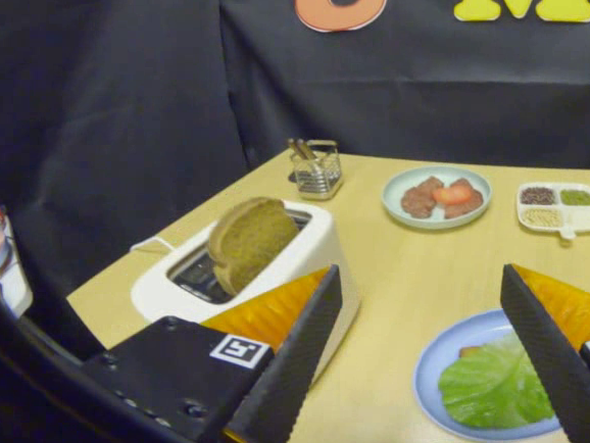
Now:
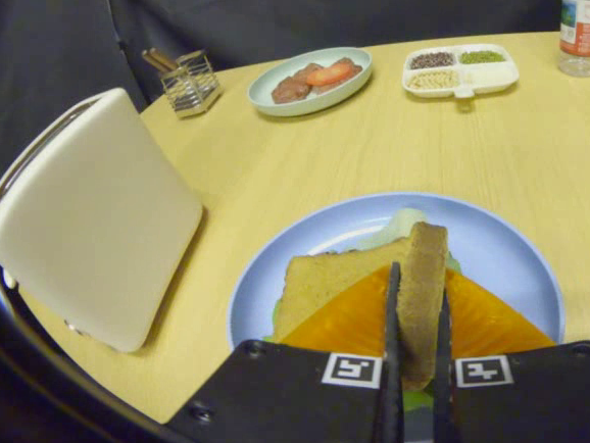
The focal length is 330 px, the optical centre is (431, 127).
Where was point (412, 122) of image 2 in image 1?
[526, 251]
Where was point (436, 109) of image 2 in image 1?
[543, 242]
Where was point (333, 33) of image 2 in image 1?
[444, 141]
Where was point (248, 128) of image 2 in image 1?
[381, 229]
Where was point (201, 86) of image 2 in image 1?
[328, 174]
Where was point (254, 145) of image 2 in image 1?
[391, 248]
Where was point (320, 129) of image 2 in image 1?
[449, 246]
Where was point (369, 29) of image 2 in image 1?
[477, 144]
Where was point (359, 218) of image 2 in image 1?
[497, 327]
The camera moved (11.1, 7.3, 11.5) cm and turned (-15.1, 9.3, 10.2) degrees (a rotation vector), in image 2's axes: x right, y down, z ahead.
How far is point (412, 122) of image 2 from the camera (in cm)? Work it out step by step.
Match in image 1: (526, 251)
Lens distortion: too large to triangulate
Estimated depth ≈ 38.5 cm
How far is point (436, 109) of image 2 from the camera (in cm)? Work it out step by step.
Match in image 1: (543, 242)
Lens distortion: too large to triangulate
Estimated depth ≈ 40.4 cm
